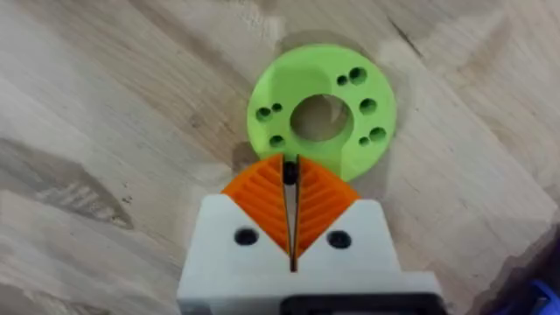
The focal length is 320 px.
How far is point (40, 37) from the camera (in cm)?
18.8
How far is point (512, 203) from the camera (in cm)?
23.8
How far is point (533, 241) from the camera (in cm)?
25.3
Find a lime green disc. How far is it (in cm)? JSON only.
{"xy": [319, 69], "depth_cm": 17.7}
